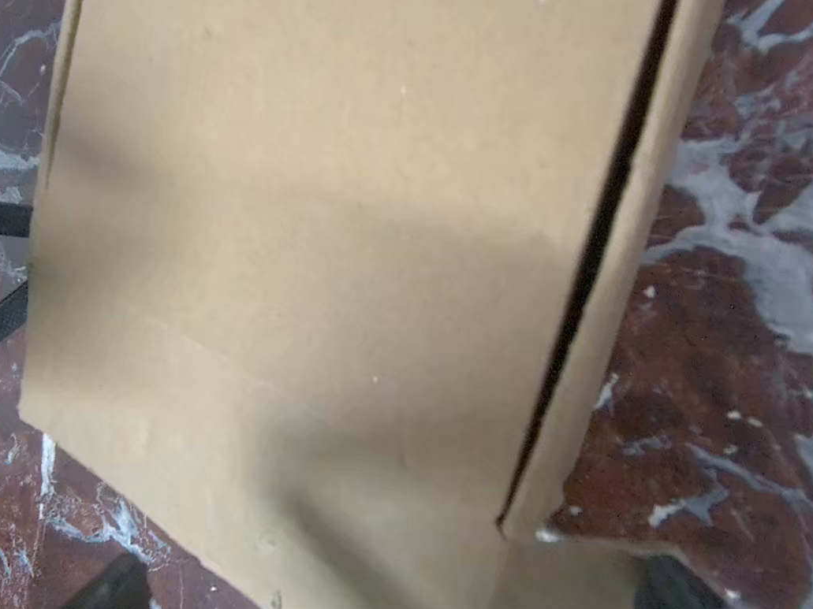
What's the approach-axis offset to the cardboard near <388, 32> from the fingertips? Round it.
About 0.05 m.

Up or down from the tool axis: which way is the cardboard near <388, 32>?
Up.

